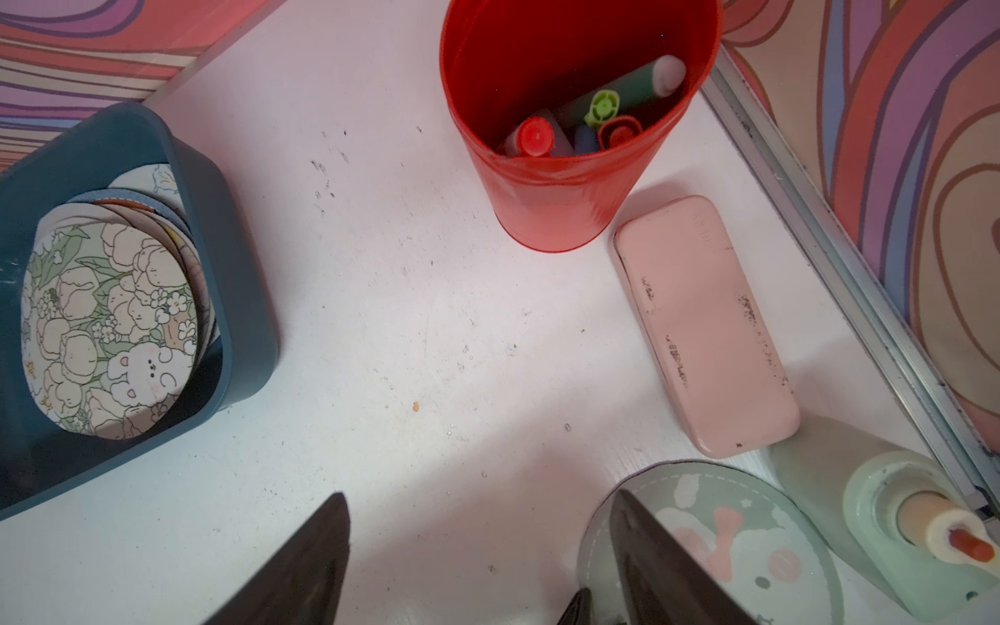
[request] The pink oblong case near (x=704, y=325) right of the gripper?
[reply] yes
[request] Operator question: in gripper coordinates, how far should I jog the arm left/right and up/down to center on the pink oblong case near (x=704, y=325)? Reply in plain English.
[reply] In the gripper's own frame, pointing the fingers straight at the pink oblong case near (x=704, y=325) calls for a shift of 151 mm to the right and 28 mm down.
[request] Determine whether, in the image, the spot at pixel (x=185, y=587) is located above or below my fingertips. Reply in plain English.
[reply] In the image, the spot at pixel (x=185, y=587) is below the fingertips.
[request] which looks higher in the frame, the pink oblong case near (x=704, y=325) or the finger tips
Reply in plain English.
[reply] The pink oblong case near (x=704, y=325) is higher in the frame.
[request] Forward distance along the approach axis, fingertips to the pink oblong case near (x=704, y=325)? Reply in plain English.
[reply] In the gripper's forward direction, the gap from the tips to the pink oblong case near (x=704, y=325) measures 151 mm.
